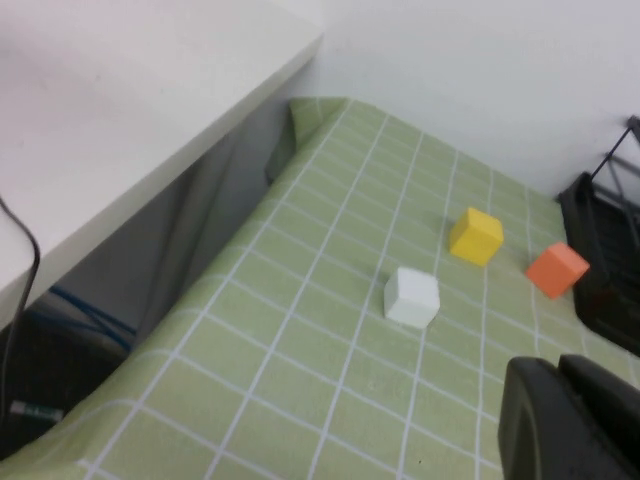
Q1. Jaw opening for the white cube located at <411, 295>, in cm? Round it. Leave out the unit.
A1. 5

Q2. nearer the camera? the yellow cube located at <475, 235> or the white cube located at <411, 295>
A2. white cube

